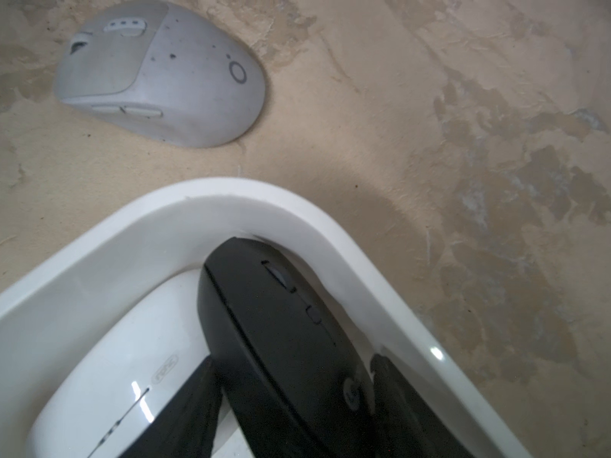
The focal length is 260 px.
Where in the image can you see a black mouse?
[283,337]

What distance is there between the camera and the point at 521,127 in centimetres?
17.1

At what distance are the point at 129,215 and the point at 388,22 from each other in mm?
198

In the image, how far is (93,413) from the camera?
90 millimetres

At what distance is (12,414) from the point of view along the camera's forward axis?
9.1 cm

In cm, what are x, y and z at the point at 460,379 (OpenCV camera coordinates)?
(4.3, 3.9, 7.4)

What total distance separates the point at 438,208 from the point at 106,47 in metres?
0.188

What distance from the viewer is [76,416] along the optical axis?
0.090 meters

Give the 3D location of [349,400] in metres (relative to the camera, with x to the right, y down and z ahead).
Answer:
(0.013, 0.049, 0.079)

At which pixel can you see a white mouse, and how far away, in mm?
[113, 357], 95 mm

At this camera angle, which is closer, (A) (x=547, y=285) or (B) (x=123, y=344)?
(B) (x=123, y=344)

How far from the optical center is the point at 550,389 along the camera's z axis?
142 millimetres

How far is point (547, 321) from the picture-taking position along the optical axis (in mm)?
148

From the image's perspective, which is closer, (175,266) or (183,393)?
(183,393)

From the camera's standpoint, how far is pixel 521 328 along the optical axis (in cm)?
14.6

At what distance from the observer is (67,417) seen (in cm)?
9.0

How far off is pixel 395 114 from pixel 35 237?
0.216 m

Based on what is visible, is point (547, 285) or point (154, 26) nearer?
point (154, 26)

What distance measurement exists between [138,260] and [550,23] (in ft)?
0.968
